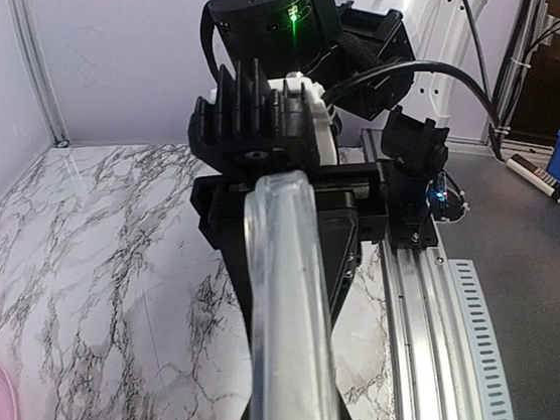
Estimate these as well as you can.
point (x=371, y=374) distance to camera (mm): 309
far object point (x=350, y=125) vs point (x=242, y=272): point (x=350, y=125)
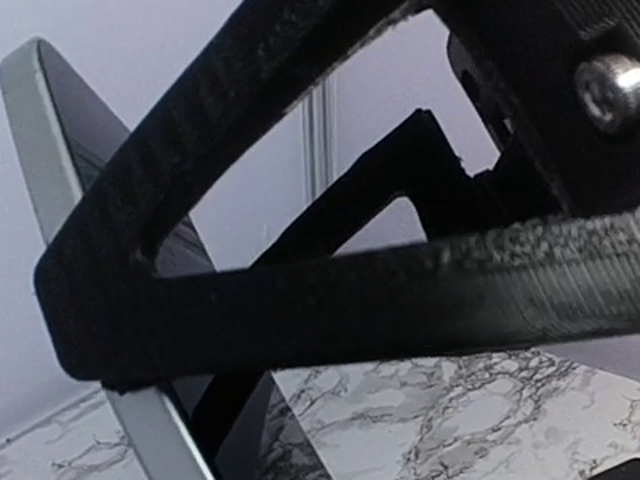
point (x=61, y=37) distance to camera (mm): 507
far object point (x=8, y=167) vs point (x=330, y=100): point (x=330, y=100)
